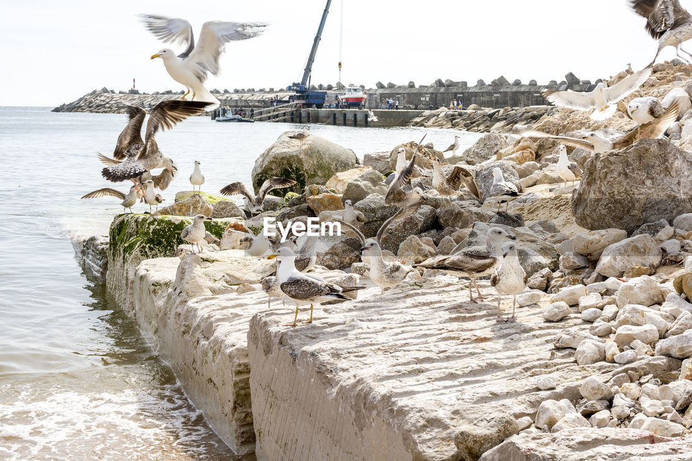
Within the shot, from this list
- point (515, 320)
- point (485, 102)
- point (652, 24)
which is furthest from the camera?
point (485, 102)

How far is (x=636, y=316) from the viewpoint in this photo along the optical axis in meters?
4.29

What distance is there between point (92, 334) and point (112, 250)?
2277 mm

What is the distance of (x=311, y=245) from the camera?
22.3 feet

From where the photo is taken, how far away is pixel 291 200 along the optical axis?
12.1m

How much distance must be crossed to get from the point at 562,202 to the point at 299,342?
5.50 meters

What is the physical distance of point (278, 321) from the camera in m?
4.86

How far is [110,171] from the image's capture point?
24.1ft

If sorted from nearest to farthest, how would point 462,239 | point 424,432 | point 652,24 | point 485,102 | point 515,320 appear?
1. point 424,432
2. point 515,320
3. point 462,239
4. point 652,24
5. point 485,102

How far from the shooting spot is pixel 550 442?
2894 mm

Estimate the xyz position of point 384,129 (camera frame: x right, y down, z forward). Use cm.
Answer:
(298, -769, 5234)

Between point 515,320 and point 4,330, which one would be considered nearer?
point 515,320

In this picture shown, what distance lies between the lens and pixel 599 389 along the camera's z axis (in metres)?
3.52

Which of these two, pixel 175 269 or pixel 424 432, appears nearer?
pixel 424 432

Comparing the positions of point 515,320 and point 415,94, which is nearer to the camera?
point 515,320

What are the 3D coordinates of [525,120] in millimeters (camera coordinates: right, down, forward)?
(10593, -6539, 40308)

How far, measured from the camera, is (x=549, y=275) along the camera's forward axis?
597 centimetres

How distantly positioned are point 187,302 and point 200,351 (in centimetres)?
81

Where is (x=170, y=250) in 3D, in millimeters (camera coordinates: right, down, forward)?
(-2401, 278, 9431)

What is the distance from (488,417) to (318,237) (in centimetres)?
543

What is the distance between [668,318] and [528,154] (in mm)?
9827

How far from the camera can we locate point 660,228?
19.9ft

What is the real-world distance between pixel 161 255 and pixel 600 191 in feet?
18.7
